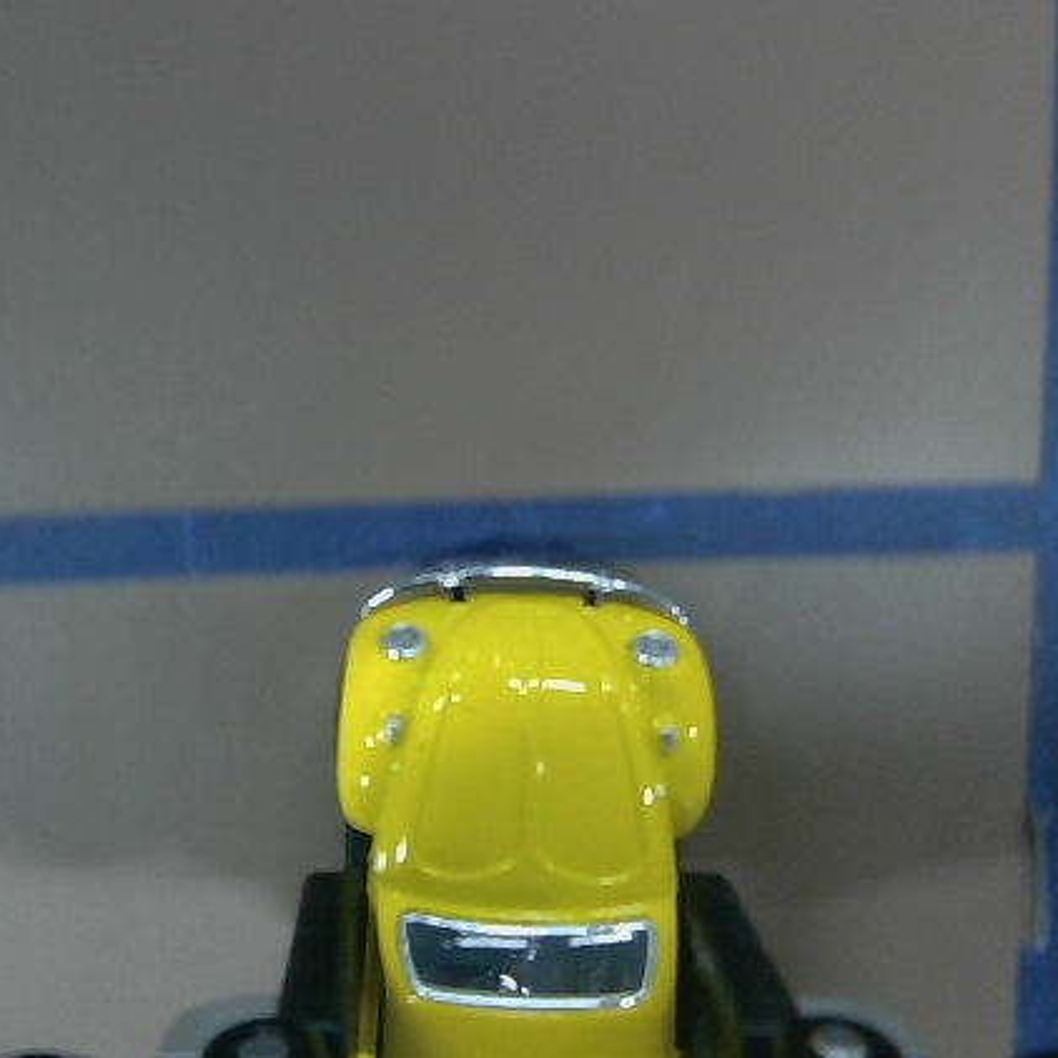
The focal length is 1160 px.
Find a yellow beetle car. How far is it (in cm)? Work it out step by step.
Location: (525, 720)
Edges: (364, 843), (675, 843)
Span in the image = 675 - 364 = 311 px
Physical span: about 3.8 cm
Depth = focal length * physical span / span in the image = 1160 * 3.8 / 311 = 14.2 cm
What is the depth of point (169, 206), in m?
0.15
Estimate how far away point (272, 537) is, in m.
0.16
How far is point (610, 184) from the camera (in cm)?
15.4
